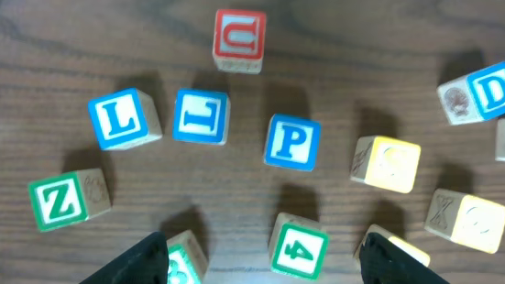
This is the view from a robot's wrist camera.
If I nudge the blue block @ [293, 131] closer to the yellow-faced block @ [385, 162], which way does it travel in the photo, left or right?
Right.

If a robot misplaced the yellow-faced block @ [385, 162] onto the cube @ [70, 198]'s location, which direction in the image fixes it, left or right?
Right.

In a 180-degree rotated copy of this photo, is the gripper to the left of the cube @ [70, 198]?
Yes.

